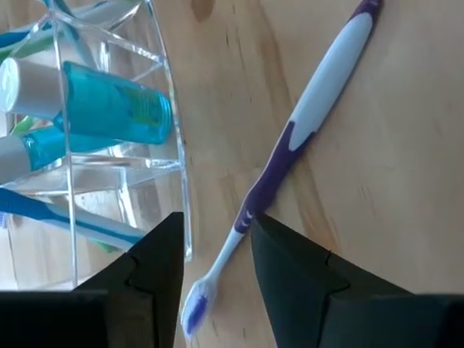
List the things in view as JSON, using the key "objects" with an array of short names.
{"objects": ["toothbrush", "clear rack", "small bottles", "gripper fingers", "wooden surface"]}
how to center the jaws on the purple-and-white toothbrush located at (300, 135)? left or right, up or down, how much
1.6 in right / 1.0 in up.
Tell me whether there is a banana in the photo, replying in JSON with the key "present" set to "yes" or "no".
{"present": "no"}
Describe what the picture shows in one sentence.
A black gripper is positioned over a purple and white toothbrush on a wooden surface, beside a clear holder containing small bottles with blue contents and other items.
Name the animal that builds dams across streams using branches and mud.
The beaver builds dams using branches and mud.
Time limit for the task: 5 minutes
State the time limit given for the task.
5 minutes
With 0.8 in more along my pointing direction, would I still be short of the purple-and-white toothbrush located at (300, 135)?
Yes.
